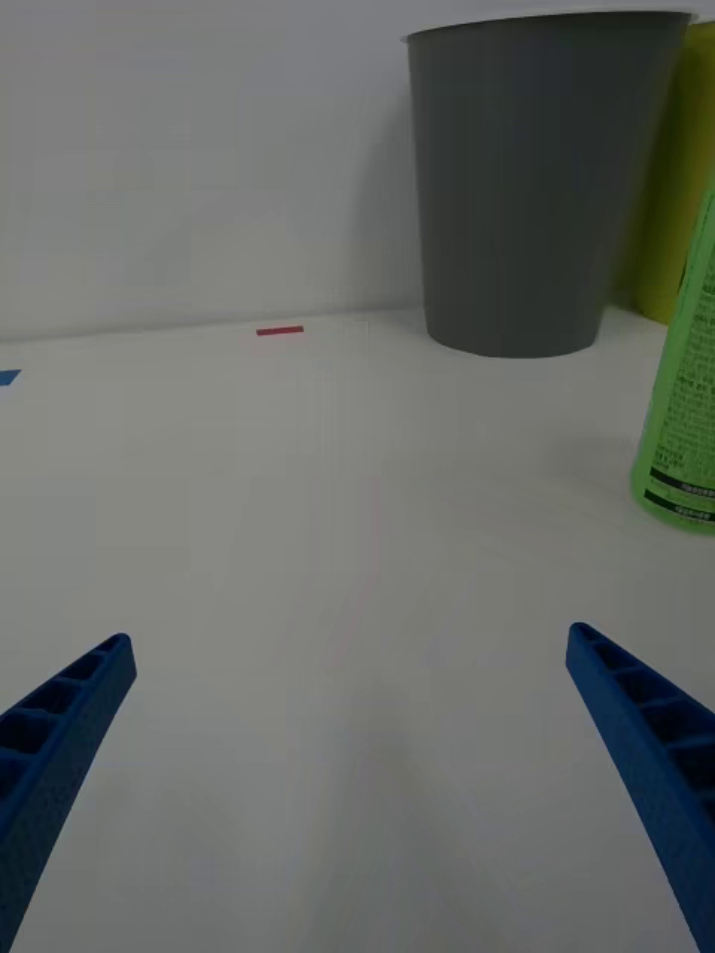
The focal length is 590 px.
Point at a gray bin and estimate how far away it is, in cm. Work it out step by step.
Pixel: (528, 179)
Edge pixels: (547, 15), (570, 353)
Apparent size = √((570 - 547)² + (353 - 15)²) = 339 px
Real size ≈ 23.3 cm
Depth = focal length · real size / apparent size = 590 · 23.3 / 339 = 40.6 cm
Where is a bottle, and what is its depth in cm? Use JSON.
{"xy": [681, 387], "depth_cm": 26.0}
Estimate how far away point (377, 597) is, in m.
0.246
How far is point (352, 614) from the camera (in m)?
0.238
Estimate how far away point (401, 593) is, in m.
0.248
